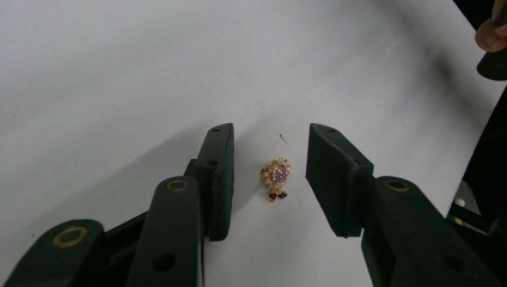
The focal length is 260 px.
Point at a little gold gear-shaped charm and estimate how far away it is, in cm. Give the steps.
Location: (275, 171)
Opposite edges: (272, 160), (284, 197)
Apparent size = √((284 − 272)² + (197 − 160)²) = 39 px
Actual size ≈ 1.9 cm
Distance from the camera = focal length × actual size / apparent size = 260 × 1.9 / 39 = 12.7 cm
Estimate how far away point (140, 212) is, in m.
0.10
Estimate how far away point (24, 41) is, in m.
0.10
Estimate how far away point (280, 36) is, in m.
0.16
